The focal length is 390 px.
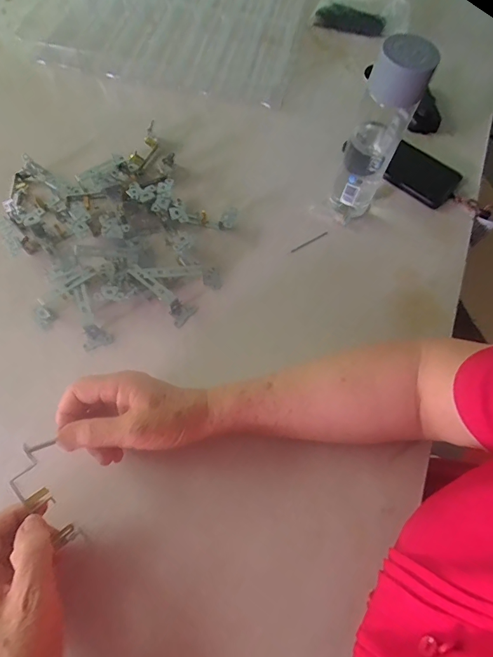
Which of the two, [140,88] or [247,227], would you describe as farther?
[140,88]

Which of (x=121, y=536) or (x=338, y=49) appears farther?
(x=338, y=49)

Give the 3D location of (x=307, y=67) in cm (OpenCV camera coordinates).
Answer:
(10.0, -42.5, 62.8)

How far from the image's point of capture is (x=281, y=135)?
589mm

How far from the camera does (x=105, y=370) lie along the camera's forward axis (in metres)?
0.428

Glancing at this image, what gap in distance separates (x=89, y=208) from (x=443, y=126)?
0.557 m

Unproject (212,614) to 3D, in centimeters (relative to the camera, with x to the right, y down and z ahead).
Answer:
(-3.1, 25.7, 34.7)

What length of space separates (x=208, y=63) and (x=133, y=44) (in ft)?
0.456

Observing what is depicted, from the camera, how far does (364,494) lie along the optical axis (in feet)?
1.263

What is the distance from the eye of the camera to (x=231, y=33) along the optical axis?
659 millimetres

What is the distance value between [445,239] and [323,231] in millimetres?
164

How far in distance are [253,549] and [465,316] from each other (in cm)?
67.6

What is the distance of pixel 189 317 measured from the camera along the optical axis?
457mm

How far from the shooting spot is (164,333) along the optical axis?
0.450 m

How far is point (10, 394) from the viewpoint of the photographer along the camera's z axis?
1.380 feet

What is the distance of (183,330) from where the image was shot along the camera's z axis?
1.482 ft

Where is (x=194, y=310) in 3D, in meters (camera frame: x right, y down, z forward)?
(-0.063, -0.022, 0.460)

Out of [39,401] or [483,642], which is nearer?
[483,642]

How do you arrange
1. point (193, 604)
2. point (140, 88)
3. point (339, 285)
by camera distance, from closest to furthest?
point (193, 604) < point (339, 285) < point (140, 88)

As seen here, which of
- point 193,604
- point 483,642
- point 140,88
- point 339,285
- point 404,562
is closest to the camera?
point 483,642

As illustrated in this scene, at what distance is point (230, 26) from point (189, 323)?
0.559 meters

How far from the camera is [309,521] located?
0.379 m

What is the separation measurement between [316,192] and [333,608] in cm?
48.1
